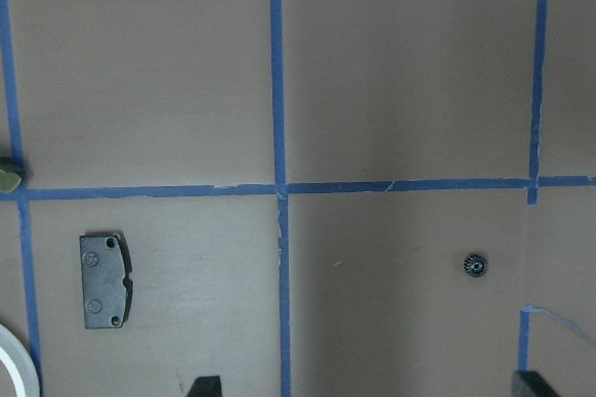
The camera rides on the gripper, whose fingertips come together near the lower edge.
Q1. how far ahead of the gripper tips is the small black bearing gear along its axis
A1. approx. 302 mm

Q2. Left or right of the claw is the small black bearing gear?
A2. right

